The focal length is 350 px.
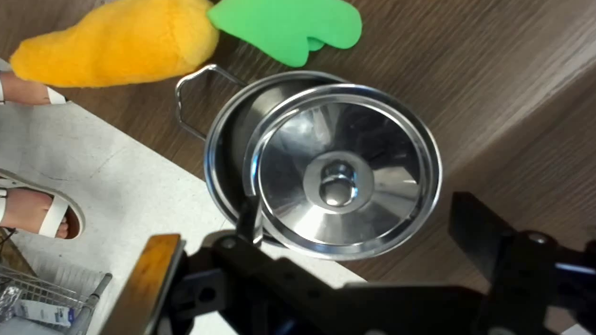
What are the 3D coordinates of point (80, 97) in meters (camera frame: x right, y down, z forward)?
(-0.123, -0.040, 0.197)

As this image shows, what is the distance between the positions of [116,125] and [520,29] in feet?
0.732

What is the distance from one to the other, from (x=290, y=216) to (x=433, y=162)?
77 millimetres

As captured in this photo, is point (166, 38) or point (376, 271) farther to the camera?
point (376, 271)

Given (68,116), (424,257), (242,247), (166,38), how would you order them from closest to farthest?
(242,247), (166,38), (424,257), (68,116)

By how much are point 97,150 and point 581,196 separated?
44.83 inches

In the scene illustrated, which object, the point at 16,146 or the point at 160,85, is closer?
the point at 160,85

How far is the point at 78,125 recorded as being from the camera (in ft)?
3.331

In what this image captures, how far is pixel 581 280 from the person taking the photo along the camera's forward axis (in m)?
0.105

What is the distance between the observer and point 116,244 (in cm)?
120.4

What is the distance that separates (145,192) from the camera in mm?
1106

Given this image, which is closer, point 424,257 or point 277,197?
point 277,197

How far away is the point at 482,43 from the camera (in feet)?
0.582

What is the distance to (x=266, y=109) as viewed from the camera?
17.3 centimetres

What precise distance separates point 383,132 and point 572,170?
13.3 centimetres

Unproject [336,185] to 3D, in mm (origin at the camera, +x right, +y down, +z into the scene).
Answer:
(19, 9, 170)

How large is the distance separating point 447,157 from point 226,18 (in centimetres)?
14.4

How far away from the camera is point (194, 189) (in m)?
1.090

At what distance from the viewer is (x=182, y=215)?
1.137 m

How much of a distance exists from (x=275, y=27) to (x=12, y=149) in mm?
1243

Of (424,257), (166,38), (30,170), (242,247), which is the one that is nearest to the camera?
(242,247)

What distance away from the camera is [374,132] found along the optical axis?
163 millimetres

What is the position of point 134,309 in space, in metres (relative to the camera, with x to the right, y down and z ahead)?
(-0.038, 0.033, 0.081)
